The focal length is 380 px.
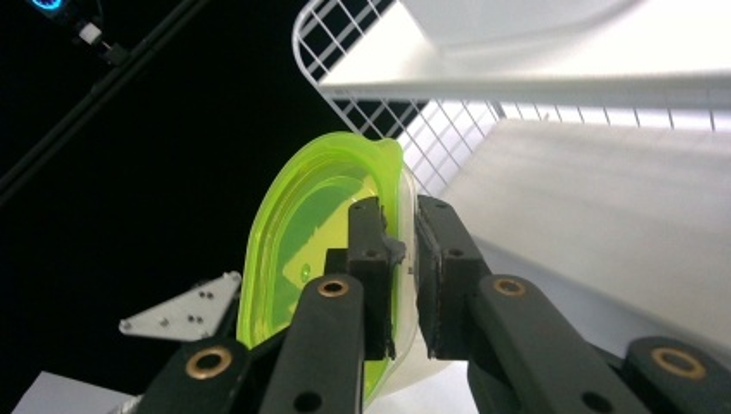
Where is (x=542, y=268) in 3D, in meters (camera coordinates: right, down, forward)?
(0.142, 0.049, 0.299)

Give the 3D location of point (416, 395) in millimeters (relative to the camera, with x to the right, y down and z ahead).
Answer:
(44, 161, 317)

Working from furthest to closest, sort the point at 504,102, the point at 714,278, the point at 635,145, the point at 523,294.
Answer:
the point at 635,145
the point at 714,278
the point at 504,102
the point at 523,294

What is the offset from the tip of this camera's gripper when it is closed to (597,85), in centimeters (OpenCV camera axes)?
(6.8, -4.7, 1.0)

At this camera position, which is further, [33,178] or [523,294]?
[33,178]

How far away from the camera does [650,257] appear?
252 mm

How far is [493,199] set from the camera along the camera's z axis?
1.229 feet

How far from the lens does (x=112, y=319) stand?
1089mm

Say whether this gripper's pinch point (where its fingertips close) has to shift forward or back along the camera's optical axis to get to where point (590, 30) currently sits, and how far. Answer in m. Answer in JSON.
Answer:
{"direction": "forward", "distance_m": 0.025}

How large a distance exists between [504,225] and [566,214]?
5.3 cm

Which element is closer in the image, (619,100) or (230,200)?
(619,100)

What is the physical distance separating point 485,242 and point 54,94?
1.06 m

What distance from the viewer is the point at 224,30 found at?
40.00 inches

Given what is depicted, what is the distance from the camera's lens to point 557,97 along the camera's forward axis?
0.14 m

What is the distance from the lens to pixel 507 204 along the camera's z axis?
359 mm

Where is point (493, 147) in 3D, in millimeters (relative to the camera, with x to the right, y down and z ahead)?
(146, -67, 424)

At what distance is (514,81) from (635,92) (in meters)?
0.04

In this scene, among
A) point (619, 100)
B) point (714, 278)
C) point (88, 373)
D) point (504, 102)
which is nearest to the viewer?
point (619, 100)

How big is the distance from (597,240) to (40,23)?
1.17 meters

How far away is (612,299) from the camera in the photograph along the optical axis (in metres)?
0.25

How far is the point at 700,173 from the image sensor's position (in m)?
0.26

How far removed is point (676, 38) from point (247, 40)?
1.11m

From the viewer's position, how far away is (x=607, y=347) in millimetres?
250

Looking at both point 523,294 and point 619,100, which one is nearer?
point 523,294

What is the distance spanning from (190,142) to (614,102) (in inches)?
43.39

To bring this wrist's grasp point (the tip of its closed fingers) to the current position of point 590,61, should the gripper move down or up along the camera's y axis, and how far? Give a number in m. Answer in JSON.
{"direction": "up", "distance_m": 0.056}

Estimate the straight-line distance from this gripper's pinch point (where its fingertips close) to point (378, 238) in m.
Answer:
0.03
